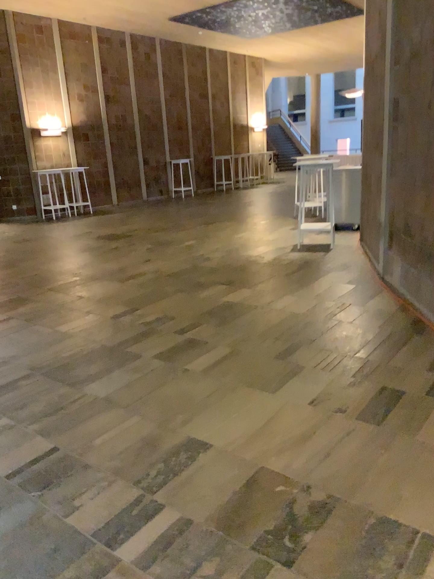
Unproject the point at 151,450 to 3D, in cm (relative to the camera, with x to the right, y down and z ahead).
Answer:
(-33, 85, 245)

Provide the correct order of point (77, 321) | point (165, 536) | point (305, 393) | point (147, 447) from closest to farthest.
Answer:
point (165, 536), point (147, 447), point (305, 393), point (77, 321)

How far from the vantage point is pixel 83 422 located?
8.96ft

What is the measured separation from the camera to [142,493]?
2.14 metres

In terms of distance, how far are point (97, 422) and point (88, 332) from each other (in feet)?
4.89

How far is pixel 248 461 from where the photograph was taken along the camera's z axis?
2328 mm

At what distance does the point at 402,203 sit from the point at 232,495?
3.45 meters

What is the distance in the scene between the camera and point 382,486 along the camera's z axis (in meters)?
2.11

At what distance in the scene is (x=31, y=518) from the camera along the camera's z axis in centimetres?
203

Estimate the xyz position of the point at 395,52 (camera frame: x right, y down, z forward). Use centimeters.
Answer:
(159, -204, 424)

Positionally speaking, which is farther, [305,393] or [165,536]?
[305,393]

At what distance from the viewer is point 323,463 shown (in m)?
2.28

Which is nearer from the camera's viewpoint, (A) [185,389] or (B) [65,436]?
(B) [65,436]

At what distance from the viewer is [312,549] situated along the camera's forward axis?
1.80 metres

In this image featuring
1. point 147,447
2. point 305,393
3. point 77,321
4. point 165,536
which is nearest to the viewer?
point 165,536

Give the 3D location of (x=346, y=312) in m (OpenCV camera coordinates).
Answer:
(1.15, 0.26, 4.26)

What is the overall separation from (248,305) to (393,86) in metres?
2.40

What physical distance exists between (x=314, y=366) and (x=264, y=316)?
1.06 m

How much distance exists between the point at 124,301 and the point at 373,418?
2.93 meters

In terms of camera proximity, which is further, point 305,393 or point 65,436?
point 305,393

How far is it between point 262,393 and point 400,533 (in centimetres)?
124

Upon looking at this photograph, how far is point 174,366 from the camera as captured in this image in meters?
3.41

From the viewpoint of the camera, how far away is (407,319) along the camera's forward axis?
404cm
